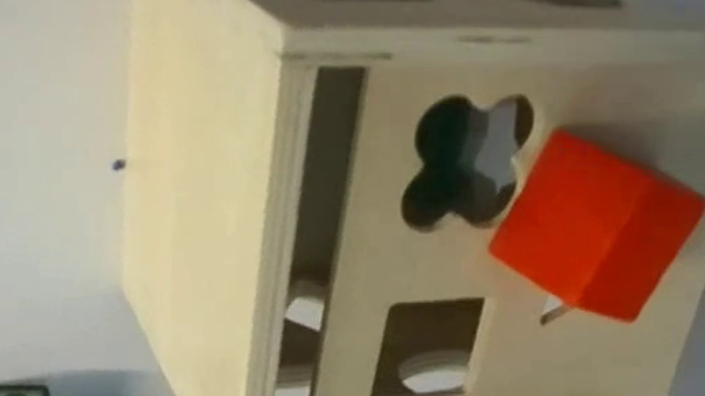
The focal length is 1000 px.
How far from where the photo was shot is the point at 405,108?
0.266 m

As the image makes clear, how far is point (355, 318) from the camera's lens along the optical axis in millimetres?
287

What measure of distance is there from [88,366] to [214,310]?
14.3 centimetres

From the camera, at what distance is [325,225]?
28.3cm

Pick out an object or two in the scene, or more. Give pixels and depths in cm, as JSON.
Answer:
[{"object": "orange block", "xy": [596, 225], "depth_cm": 27.7}, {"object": "wooden toy box", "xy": [193, 163], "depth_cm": 30.4}]

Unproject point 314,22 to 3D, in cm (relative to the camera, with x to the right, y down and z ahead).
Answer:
(-1.0, -4.0, 24.1)

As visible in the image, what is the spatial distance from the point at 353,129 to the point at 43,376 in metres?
0.202

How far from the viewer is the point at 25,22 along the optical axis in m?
0.343

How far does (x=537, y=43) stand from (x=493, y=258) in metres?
0.068

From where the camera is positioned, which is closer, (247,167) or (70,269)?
(247,167)

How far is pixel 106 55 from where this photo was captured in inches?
14.19

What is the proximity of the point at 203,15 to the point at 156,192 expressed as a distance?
3.05 inches

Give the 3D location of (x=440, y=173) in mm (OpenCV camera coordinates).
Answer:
(23, -6, 284)

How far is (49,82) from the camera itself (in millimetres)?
355

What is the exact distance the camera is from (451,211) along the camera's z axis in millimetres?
290

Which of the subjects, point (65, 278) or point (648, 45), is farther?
point (65, 278)

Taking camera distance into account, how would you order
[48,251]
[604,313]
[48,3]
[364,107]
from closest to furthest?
[364,107]
[604,313]
[48,3]
[48,251]

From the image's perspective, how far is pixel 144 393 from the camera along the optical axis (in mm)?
425
